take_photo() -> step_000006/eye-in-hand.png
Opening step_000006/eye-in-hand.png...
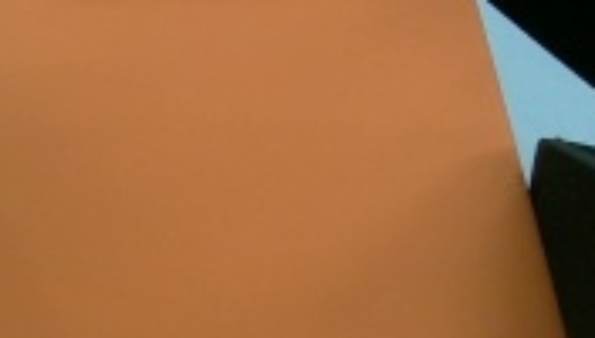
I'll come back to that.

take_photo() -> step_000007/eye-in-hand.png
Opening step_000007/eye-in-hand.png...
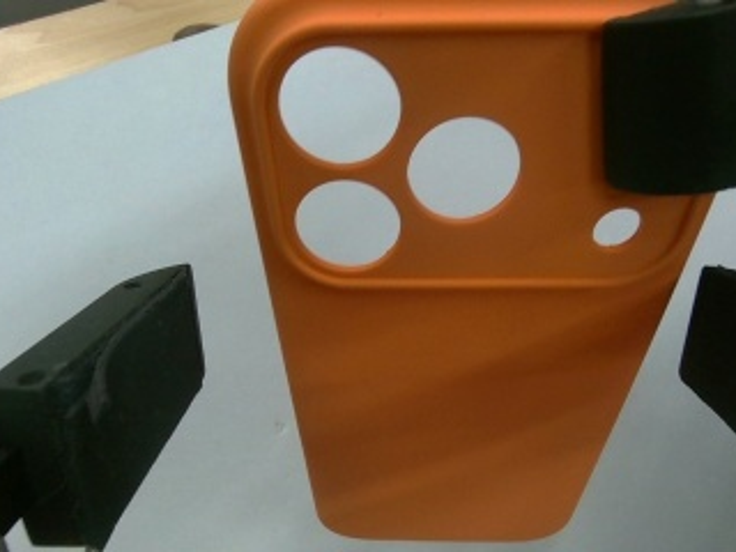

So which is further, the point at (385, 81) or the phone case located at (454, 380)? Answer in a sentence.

The point at (385, 81) is further away.

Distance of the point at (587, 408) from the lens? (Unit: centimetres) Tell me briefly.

9.1 cm.

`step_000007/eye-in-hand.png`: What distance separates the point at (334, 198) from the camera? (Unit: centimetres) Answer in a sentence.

The camera is 28.3 cm from the point at (334, 198).

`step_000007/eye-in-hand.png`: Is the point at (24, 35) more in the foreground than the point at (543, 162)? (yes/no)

No.

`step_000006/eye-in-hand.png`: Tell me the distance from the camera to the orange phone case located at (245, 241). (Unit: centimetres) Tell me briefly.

Roughly 8.4 cm.

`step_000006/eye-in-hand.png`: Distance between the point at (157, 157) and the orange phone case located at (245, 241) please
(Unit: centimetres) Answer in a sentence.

That's roughly 1.5 cm.

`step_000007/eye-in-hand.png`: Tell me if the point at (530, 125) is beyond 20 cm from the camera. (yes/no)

No.

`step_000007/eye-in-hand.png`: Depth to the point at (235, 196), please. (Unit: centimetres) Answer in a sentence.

It's about 27.4 cm away.

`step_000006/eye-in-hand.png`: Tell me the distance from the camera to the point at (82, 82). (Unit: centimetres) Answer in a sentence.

Its depth is about 9.0 cm.

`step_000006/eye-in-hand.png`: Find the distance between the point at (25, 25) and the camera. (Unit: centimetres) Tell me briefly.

Depth: 9.2 cm.

